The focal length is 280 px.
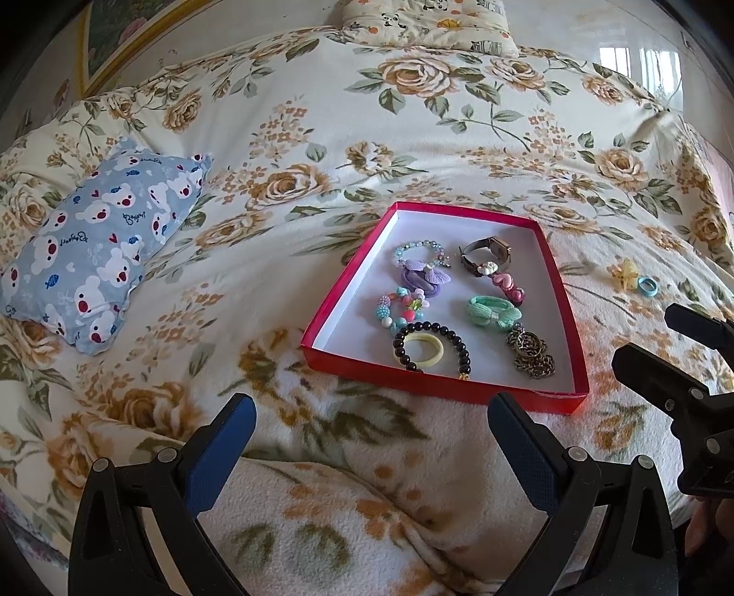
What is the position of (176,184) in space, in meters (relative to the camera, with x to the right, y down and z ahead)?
(-0.454, -0.301, 0.492)

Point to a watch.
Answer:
(486, 255)

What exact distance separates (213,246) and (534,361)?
522 millimetres

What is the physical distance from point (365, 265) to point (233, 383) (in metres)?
0.185

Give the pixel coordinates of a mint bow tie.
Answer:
(493,313)

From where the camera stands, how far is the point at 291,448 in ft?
0.642

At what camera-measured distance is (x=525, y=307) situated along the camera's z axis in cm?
25.1

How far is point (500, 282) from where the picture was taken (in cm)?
26.2

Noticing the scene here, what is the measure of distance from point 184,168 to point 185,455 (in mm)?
731

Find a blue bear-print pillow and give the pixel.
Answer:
(98,242)

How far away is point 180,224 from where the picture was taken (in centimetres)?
53.3

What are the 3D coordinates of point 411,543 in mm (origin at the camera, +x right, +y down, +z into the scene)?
(24, 139, 130)

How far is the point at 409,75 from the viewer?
1.516 feet

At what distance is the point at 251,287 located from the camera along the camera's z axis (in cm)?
33.5

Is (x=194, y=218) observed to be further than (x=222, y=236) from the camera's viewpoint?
Yes

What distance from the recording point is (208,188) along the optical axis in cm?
56.2

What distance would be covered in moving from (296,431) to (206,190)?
2.087ft

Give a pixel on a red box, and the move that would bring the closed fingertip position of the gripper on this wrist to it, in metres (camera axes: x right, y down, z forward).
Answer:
[341,284], offset (-0.028, -0.062, 0.133)

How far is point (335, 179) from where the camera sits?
54.5 centimetres

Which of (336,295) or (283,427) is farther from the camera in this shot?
(336,295)

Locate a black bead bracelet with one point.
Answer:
(431, 350)

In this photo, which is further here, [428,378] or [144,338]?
[144,338]
